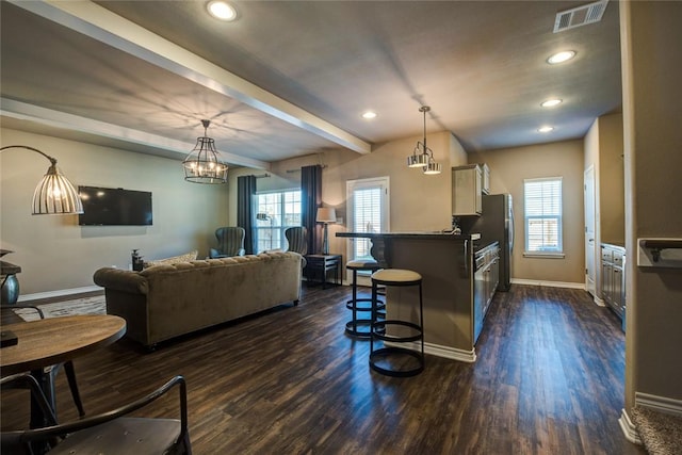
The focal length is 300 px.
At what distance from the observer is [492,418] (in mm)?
1910

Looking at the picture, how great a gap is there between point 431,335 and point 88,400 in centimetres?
278

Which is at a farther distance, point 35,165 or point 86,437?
point 35,165

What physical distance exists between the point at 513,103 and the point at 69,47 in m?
4.83

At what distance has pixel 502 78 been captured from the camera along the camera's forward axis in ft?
10.6

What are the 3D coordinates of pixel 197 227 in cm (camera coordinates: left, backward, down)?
(365, -762, 0)

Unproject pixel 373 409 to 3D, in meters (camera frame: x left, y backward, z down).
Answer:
(-0.22, -2.01, 1.23)

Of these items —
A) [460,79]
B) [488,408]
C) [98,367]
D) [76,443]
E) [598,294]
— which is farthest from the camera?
[598,294]

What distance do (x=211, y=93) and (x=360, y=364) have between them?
3455mm

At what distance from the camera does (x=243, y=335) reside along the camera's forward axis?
338 centimetres

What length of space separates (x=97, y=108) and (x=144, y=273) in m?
2.74

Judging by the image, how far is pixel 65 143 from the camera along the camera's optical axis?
17.8 ft

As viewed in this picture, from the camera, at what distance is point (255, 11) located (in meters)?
2.25

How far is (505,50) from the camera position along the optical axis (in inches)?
108

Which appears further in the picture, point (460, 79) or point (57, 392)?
point (460, 79)

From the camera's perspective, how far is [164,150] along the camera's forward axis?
628 cm

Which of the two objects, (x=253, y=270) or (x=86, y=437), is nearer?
(x=86, y=437)

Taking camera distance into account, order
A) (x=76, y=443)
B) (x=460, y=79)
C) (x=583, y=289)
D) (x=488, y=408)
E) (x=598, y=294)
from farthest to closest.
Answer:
(x=583, y=289)
(x=598, y=294)
(x=460, y=79)
(x=488, y=408)
(x=76, y=443)

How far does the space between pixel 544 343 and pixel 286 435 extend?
8.96 feet

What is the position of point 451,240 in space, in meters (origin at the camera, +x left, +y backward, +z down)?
(-0.98, -2.65, 0.11)

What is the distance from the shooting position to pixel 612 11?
2244 mm

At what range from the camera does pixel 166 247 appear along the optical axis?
22.7ft

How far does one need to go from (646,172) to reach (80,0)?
12.6ft
